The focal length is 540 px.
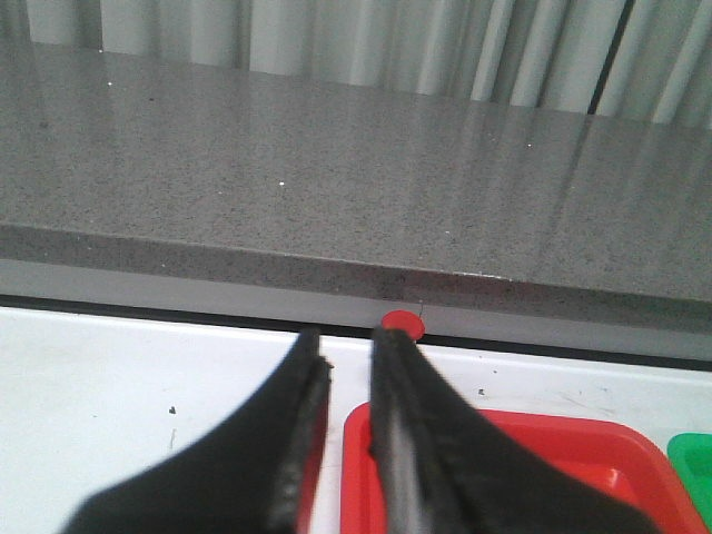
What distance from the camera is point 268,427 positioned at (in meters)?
0.078

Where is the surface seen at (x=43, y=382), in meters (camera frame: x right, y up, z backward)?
(-0.271, -0.121, -0.477)

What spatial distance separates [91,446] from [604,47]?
107.6 cm

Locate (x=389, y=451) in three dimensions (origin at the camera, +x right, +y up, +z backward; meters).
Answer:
(0.006, -0.038, -0.101)

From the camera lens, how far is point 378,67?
1.086m

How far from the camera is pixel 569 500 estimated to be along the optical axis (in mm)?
63

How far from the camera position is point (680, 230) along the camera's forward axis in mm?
681

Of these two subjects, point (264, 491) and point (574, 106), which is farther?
point (574, 106)

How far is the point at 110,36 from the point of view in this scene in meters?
1.033

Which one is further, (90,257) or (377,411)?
(90,257)

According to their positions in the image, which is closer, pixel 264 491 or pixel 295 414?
pixel 264 491

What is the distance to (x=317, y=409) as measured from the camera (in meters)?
0.096

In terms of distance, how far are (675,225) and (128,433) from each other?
661 millimetres

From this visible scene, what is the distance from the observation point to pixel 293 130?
0.820 meters

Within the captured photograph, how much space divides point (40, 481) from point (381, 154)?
55.4 cm

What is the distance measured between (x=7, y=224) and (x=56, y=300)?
0.322ft

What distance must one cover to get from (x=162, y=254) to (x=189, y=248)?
2.8cm

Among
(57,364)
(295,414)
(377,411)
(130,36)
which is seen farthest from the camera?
(130,36)

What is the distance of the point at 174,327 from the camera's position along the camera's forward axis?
556mm

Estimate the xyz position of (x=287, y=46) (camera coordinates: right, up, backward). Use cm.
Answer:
(-13.3, 37.6, -105.0)

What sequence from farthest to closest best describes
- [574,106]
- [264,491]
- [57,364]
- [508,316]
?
1. [574,106]
2. [508,316]
3. [57,364]
4. [264,491]

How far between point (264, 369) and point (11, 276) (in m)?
0.267

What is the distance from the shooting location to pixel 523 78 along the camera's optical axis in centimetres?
110.0
